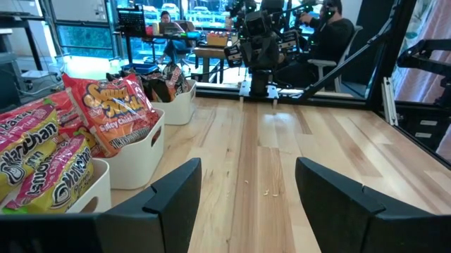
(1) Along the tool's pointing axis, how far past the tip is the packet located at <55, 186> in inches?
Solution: 2.1 inches
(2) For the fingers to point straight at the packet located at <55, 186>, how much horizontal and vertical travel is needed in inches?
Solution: left 5.7 inches, then down 1.9 inches
